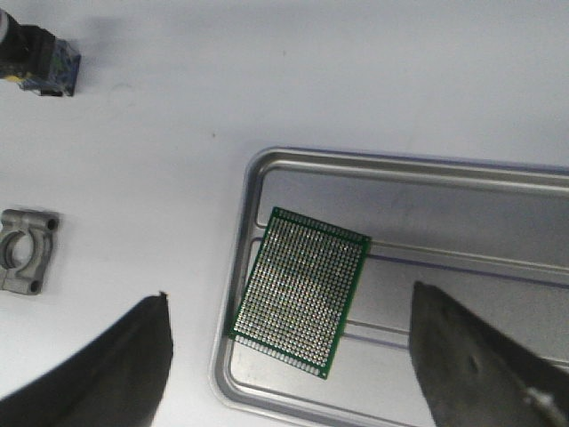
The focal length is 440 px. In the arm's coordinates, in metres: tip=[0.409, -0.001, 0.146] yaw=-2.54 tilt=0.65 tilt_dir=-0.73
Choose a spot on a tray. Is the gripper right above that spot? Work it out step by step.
Tray: at (478, 231)
Spot straight below the gripper: (336, 324)
Offset right in the picture ≈ 0.078 m
Offset up in the picture ≈ 0.046 m
Picture right, in the arm's axes = (cos(yaw), sin(yaw)) = (cos(-2.54), sin(-2.54)) = (-0.824, -0.566)
Picture up, in the arm's axes = (-sin(yaw), cos(yaw)) = (0.566, -0.824)
Move = offset right · picture right + offset up · picture up = 0.078 · (-0.824, -0.566) + 0.046 · (0.566, -0.824) = (-0.038, -0.082) m
New position = tip + move = (0.409, -0.001) + (-0.038, -0.082) = (0.371, -0.083) m
Length of the move = √((-0.038)² + (-0.082)²) = 0.090 m
Lined up (within 0.02 m)? 0.090 ≥ 0.02, so no
